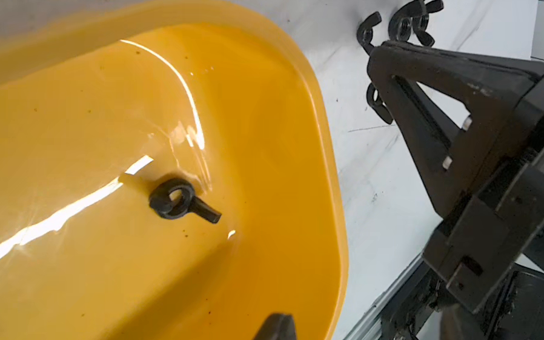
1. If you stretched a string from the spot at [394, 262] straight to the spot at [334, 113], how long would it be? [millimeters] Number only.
181
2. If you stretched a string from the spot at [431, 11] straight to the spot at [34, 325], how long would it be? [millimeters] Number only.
269
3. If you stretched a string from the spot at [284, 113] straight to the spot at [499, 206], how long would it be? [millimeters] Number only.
77
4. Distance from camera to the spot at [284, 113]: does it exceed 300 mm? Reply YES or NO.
NO
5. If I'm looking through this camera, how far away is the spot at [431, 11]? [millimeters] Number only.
271
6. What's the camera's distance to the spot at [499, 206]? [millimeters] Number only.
121
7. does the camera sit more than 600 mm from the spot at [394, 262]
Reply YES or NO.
NO
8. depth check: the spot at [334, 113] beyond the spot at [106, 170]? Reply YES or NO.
YES
